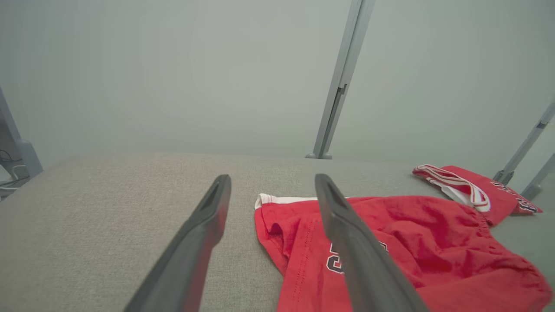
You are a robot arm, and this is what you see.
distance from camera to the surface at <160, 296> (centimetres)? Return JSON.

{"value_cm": 5.2}

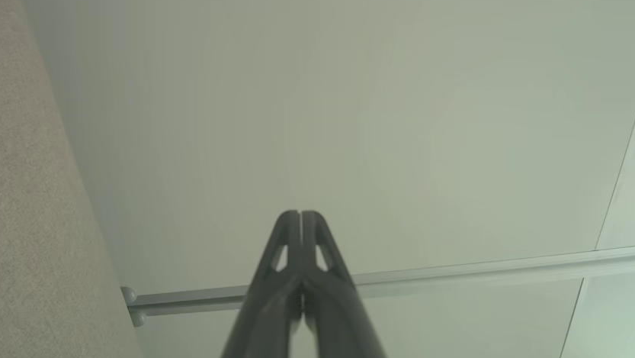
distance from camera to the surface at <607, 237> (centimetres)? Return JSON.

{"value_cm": 82.3}

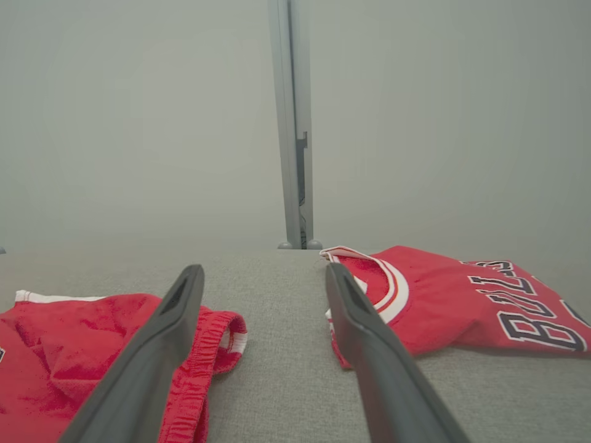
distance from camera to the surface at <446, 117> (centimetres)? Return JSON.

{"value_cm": 64.5}

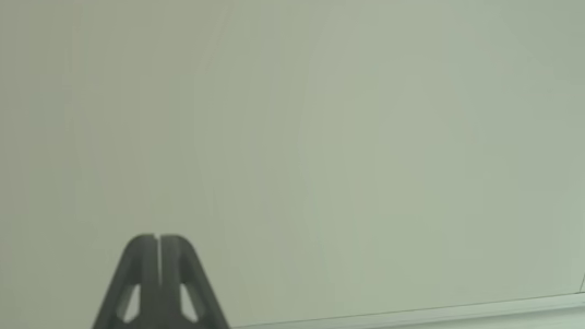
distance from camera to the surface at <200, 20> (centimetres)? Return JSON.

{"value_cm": 62.3}

